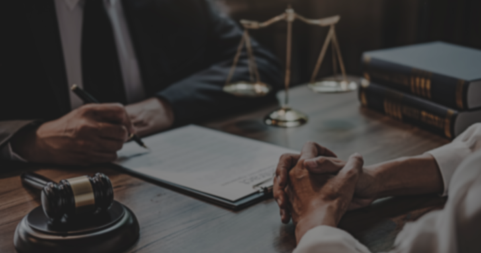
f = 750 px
> What's the physical length of the scale pan seen at (x=248, y=89)?
(A) 0.6 feet
(B) 1.1 feet
(C) 0.3 feet
(C)
> In three-dimensional space, how far apart are the scale pan seen at (x=248, y=89) and the clipboard seen at (x=209, y=168)?
(A) 1.1 feet
(B) 2.1 feet
(C) 4.2 feet
(A)
> Need depth of the clipboard from the camera.
(A) 2.1 feet
(B) 1.1 feet
(C) 3.9 feet
(D) 0.6 feet
(C)
